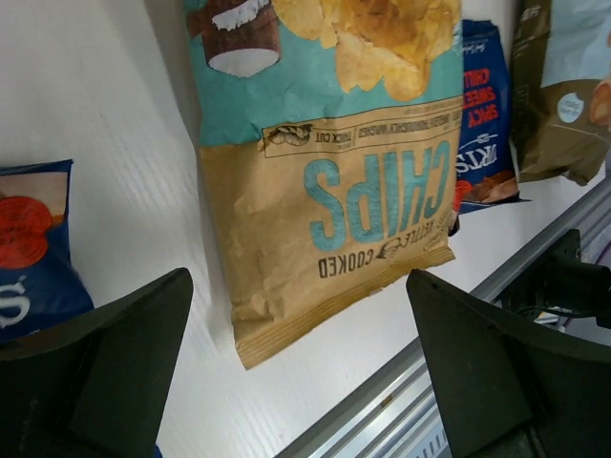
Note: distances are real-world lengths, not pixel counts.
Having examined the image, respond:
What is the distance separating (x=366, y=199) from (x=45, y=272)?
169 mm

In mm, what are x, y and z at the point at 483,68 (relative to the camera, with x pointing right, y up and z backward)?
(162, 151, -339)

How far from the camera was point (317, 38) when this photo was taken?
0.18m

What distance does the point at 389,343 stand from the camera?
0.34 metres

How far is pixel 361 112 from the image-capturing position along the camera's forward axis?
0.20 m

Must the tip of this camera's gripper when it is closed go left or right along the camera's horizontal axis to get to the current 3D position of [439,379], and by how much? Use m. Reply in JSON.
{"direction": "right", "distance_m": 0.045}

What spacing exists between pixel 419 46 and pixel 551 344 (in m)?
0.18

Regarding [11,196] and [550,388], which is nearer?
[550,388]

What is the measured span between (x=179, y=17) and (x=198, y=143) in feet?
0.23

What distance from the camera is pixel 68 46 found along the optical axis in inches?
7.09

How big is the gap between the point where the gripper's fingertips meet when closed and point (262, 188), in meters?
0.08

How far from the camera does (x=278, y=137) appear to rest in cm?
20.0

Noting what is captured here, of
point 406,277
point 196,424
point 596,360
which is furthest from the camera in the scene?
point 406,277

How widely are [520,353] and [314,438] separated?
10.64 inches

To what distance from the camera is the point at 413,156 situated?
0.745 feet

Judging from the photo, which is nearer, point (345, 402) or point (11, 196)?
point (11, 196)

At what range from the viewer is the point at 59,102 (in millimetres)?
181

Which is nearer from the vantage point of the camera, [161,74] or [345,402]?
[161,74]

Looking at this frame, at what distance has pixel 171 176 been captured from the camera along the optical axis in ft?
0.70

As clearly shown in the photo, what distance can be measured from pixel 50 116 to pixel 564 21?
0.43 meters

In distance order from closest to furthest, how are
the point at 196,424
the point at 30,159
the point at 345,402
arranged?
the point at 30,159, the point at 196,424, the point at 345,402

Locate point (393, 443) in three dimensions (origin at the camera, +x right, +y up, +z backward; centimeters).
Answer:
(8.4, -20.5, -35.8)

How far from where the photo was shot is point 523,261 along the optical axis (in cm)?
46.1

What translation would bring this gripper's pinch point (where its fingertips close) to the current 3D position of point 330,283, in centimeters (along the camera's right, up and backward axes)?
(1.7, -1.2, -8.1)

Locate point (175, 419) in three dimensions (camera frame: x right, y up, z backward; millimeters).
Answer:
(-83, -118, -232)

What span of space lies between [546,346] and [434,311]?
0.163 feet

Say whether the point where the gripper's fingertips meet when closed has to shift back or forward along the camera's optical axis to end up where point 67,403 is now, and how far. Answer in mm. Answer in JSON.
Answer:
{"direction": "back", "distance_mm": 78}
